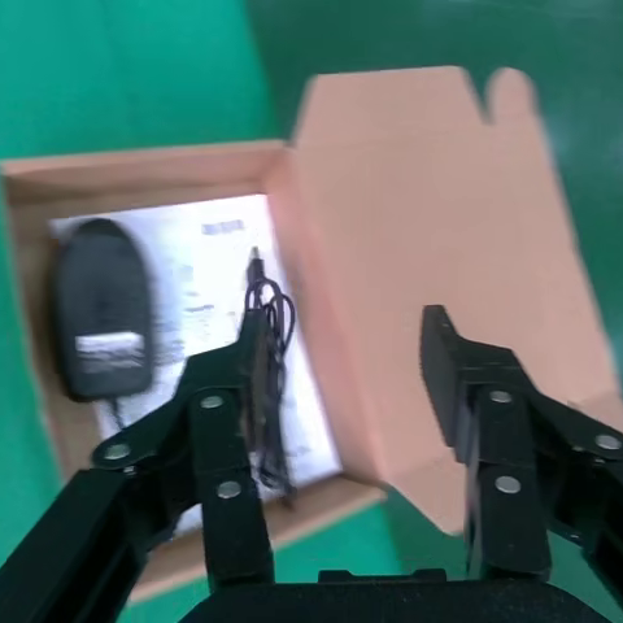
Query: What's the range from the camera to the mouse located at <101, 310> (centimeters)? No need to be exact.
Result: around 32 centimeters
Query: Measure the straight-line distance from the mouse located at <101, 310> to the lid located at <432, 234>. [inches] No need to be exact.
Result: around 10 inches
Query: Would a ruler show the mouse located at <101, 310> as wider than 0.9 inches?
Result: yep
